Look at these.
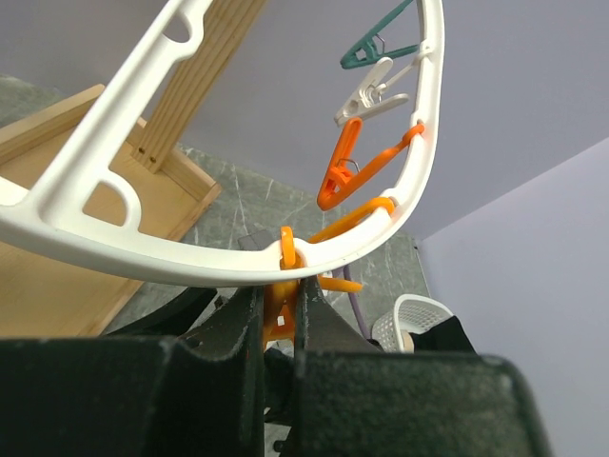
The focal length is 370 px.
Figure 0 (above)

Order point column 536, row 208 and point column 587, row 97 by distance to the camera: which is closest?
point column 587, row 97
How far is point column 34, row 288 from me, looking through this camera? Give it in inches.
16.3 in
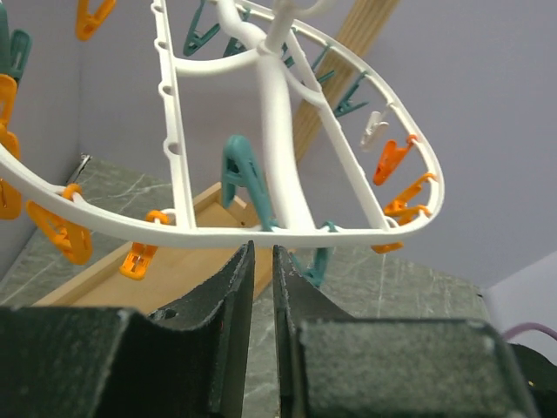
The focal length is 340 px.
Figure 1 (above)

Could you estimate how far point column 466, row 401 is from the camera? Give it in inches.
1.2 in
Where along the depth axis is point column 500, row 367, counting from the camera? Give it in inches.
1.2 in
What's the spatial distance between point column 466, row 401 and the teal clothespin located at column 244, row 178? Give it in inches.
6.7 in
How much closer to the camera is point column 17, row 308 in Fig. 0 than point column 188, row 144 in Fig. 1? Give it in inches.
13.0 in
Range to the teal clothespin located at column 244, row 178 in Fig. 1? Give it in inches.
7.6 in
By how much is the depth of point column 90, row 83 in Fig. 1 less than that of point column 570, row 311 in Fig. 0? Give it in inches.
4.9 in
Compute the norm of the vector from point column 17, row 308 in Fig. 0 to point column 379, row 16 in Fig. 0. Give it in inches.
22.8 in
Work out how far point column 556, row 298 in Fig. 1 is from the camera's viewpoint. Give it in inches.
34.0 in
